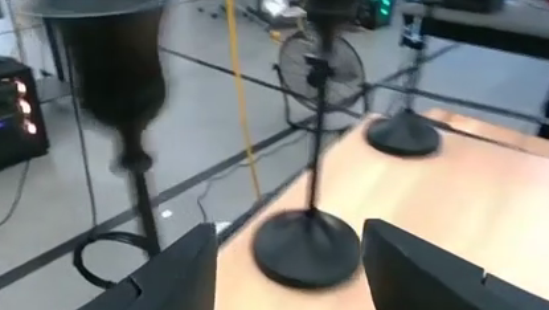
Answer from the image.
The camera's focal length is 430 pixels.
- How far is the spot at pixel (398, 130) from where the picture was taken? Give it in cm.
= 39.5
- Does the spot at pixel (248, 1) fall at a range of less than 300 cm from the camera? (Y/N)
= N
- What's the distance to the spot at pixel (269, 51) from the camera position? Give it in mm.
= 4013
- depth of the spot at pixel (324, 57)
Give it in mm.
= 204
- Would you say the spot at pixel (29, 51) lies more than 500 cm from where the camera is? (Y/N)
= N
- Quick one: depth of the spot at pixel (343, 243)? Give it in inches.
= 10.1
